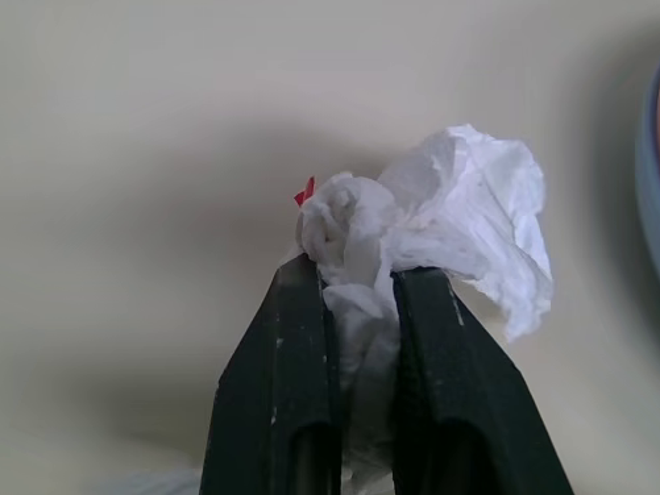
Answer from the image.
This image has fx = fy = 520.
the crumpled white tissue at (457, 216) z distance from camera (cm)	9.1
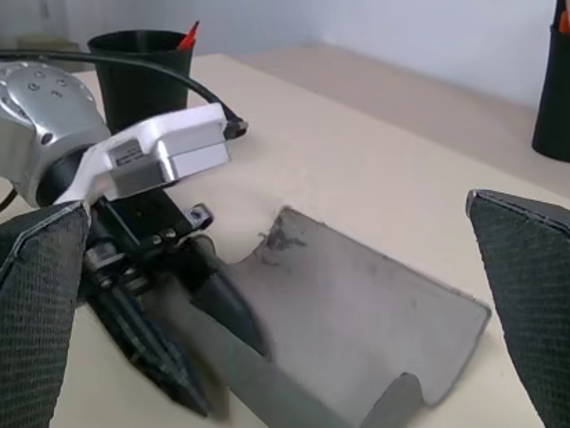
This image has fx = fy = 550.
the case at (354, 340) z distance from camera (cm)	29.7
